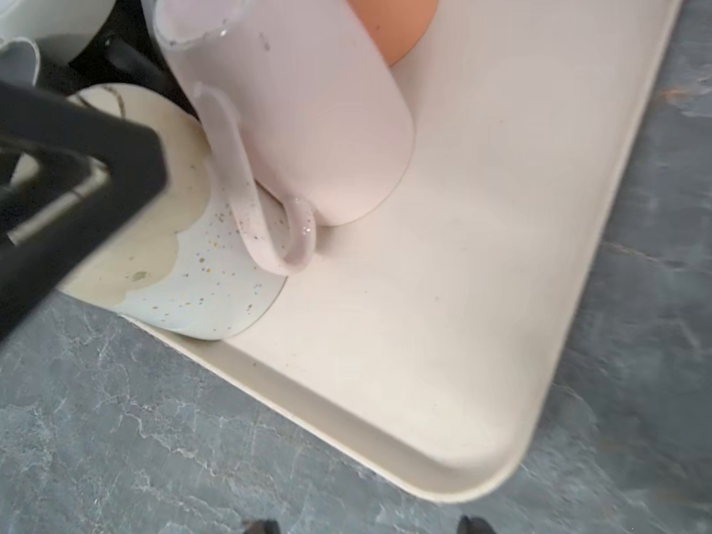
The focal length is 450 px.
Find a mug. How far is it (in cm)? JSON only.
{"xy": [272, 56], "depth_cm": 15.1}
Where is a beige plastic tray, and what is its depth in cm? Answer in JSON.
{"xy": [405, 347], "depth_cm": 19.6}
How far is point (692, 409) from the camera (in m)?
0.15
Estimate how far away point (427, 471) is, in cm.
17.4
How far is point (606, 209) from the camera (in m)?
0.17
